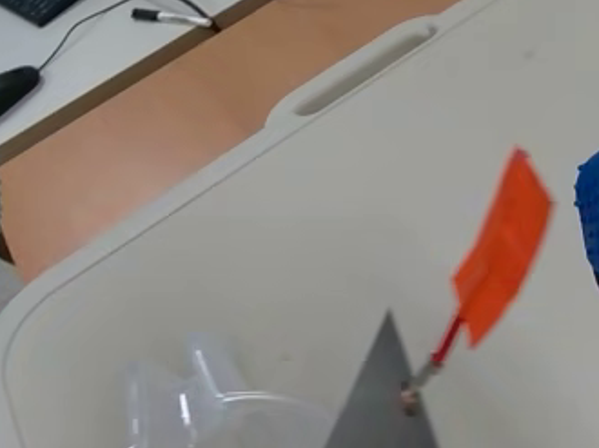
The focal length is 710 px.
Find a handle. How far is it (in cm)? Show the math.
Position in the image: (409, 35)
Edge pixels: (267, 126), (434, 19)
Apparent span = √((434 - 267)² + (126 - 19)²) = 198 px
Real span ≈ 12.6 cm
Depth = focal length · real span / apparent span = 710 · 12.6 / 198 = 45.2 cm
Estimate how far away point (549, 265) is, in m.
0.312
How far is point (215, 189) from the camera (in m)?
0.394
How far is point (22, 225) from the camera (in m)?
0.745
